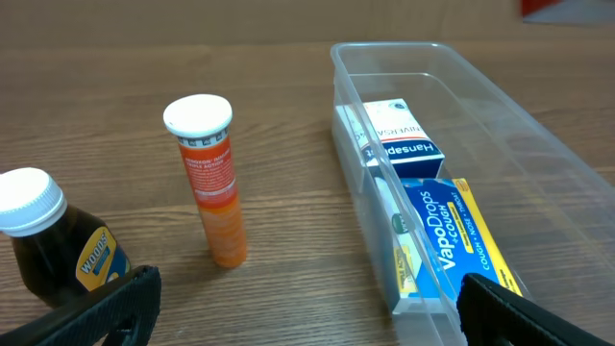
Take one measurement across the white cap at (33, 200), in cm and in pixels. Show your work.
Physical span ≈ 3.3 cm
Edges: (33, 168), (33, 234)
Apparent span = 234 - 168 = 66 px
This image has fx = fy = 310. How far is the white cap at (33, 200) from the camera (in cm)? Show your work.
Depth = focal length * physical span / apparent span = 310 * 3.3 / 66 = 15.5 cm
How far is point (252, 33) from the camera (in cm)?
55.0
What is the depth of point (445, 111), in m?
0.337
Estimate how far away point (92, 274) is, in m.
0.184
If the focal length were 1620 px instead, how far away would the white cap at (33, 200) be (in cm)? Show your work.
Depth = focal length * physical span / apparent span = 1620 * 3.3 / 66 = 81.0 cm
